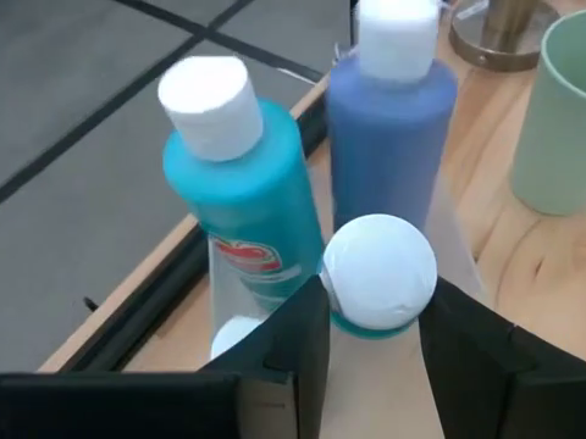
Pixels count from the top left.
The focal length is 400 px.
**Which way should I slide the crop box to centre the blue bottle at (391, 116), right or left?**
Right

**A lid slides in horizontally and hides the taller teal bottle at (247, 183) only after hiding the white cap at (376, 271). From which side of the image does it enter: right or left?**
Right

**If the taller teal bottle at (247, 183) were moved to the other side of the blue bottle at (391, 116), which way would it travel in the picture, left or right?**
Right

